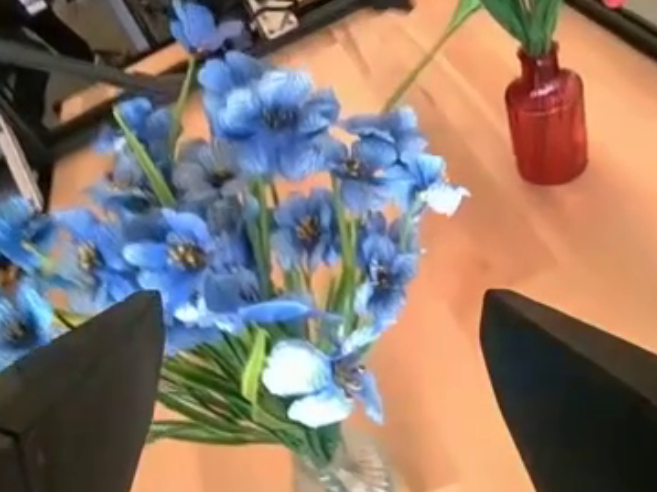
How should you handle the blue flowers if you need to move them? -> Grip them gently by the stems so the petals aren't crushed or pulled off.
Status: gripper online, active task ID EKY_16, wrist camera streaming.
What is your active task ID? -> EKY_16
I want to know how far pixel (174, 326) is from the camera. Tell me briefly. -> 8.4 inches.
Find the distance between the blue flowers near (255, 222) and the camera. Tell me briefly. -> Maybe 8.6 inches.
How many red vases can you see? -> There is one red vase.
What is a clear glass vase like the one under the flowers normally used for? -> It is normally used to hold and display flowers.
